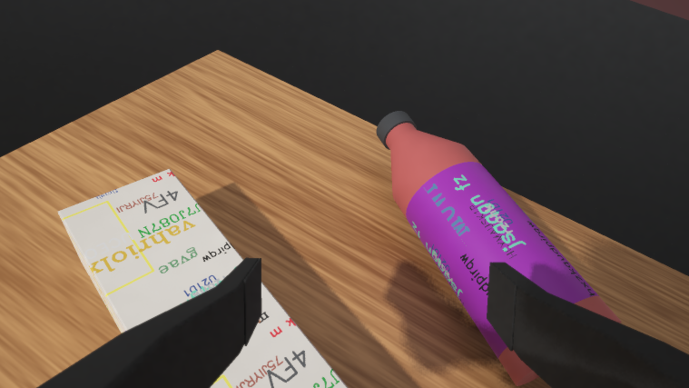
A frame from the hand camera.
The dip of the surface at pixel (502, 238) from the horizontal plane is 23°.
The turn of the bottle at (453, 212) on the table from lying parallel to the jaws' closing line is 65°.
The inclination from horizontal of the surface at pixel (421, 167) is 45°.
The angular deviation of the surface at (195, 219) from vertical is 90°.
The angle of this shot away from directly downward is 44°.
